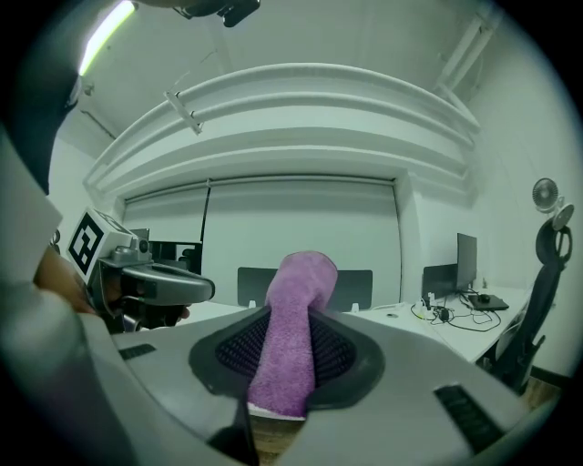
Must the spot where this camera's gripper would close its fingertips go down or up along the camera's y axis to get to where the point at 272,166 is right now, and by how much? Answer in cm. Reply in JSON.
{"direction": "up", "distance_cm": 61.8}

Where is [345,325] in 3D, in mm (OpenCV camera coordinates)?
(32, 52, 71)

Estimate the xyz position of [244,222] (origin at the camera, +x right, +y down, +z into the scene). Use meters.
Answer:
(-0.388, -0.125, 1.093)

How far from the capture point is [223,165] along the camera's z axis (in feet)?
3.157

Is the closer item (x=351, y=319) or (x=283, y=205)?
(x=351, y=319)

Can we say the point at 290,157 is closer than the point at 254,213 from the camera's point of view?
Yes

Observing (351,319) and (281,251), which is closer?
(351,319)

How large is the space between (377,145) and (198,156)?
5.146 ft

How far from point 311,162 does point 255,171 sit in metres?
0.466

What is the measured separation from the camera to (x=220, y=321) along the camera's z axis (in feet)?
0.229

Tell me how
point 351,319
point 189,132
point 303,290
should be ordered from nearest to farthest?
point 351,319, point 303,290, point 189,132

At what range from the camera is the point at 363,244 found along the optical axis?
101.4 centimetres

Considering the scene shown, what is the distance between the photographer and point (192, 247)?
1.117 meters

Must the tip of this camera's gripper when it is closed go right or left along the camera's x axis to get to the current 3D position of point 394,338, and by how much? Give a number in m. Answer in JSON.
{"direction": "right", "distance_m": 0.059}

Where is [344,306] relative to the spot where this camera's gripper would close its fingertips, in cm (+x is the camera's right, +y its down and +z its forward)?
(30.8, 33.7, 60.3)

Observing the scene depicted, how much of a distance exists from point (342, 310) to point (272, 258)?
23.66 inches

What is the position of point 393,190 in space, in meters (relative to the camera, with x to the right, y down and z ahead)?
(0.936, -0.433, 1.059)

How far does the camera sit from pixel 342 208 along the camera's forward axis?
1064 mm

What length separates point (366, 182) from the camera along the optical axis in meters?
1.070

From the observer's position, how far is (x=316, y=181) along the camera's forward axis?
1.109 metres

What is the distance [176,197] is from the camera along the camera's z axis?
117.4 centimetres

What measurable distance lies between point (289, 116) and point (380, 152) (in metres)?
0.811

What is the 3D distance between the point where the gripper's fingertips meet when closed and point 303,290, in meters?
0.019

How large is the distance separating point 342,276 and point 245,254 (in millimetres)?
729

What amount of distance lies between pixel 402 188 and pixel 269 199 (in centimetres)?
114.8

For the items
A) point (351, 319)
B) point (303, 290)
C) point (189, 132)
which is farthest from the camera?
point (189, 132)

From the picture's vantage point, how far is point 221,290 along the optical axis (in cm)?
102.3
